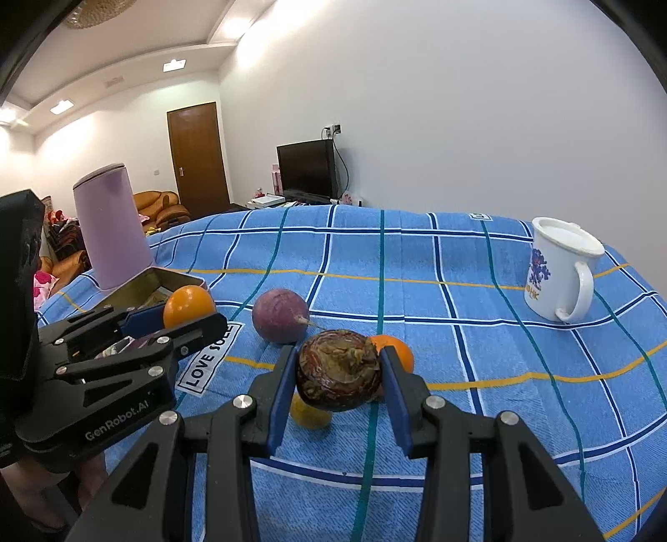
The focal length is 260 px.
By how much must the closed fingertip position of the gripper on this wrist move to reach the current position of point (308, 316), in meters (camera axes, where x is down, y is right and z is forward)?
(-0.011, -0.026, 0.094)

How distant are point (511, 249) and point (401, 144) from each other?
1274 mm

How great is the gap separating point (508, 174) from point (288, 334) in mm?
1211

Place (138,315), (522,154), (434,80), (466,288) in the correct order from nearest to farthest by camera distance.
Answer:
1. (138,315)
2. (466,288)
3. (522,154)
4. (434,80)

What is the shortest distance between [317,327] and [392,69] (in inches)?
62.41

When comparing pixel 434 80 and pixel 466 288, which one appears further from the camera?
pixel 434 80

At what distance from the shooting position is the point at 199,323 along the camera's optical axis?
0.434 ft

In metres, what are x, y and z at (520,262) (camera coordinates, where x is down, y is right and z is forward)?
(-0.035, 0.257, 0.290)

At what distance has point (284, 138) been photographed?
2172 mm

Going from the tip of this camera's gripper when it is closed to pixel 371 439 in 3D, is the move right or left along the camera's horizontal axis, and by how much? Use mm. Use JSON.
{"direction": "right", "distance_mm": 22}

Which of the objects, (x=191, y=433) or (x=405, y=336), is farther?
(x=405, y=336)

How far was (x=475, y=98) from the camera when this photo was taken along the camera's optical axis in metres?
0.83

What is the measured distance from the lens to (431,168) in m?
1.22

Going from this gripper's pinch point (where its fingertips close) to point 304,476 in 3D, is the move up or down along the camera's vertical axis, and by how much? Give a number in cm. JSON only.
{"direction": "down", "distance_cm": 7.9}

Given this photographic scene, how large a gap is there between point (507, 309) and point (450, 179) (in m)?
1.16

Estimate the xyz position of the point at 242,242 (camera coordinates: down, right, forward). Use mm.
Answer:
(-72, -152, 391)

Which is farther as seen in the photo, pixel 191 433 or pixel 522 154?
pixel 522 154

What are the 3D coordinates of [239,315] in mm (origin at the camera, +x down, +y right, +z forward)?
(32, -108, 270)

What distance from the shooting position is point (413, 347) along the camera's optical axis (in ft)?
0.70

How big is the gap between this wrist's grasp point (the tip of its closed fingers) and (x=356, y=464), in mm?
75

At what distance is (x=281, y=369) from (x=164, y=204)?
4.06 metres

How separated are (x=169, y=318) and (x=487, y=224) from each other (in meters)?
0.39

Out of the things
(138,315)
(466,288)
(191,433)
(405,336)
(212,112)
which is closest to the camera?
(191,433)

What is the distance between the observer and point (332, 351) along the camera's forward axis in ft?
0.36

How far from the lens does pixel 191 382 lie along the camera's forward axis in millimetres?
189

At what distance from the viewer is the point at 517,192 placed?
894 mm

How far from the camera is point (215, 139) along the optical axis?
3.53 m
